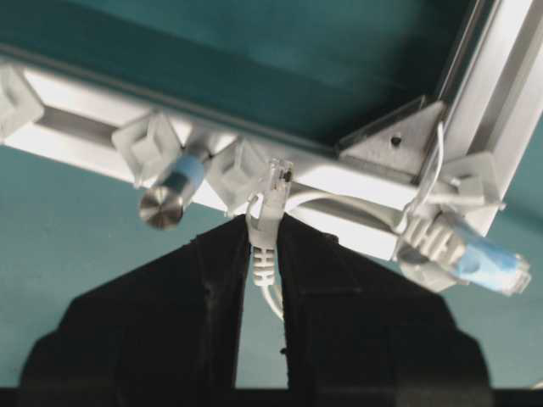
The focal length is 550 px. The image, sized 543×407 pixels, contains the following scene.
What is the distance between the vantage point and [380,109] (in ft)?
0.710

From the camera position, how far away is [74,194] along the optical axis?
0.234 meters

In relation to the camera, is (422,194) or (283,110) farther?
(283,110)

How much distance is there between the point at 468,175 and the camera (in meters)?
0.189

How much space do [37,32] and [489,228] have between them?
198 millimetres

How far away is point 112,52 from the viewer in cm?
21.6

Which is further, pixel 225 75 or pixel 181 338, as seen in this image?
pixel 225 75

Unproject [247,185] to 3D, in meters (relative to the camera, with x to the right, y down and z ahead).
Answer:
(-0.007, -0.009, 0.191)

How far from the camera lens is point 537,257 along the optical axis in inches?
9.06

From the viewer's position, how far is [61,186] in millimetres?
233

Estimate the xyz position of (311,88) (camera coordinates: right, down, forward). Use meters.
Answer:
(0.017, -0.048, 0.215)

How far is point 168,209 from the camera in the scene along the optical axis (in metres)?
0.145

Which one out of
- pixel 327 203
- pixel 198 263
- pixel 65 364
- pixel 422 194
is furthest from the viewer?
pixel 327 203

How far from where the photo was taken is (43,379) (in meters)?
0.067

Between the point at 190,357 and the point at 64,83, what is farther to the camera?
the point at 64,83

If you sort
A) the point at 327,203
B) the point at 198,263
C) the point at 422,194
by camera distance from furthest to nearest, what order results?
the point at 327,203, the point at 422,194, the point at 198,263

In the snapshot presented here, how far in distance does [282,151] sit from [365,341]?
0.123 metres

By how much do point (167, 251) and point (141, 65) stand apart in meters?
0.078

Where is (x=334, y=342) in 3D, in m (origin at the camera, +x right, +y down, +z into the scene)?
(0.009, 0.018, 0.075)

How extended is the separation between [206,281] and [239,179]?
0.099m

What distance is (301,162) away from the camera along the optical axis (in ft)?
0.635

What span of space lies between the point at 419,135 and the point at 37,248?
0.549ft

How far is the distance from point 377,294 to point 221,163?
111mm
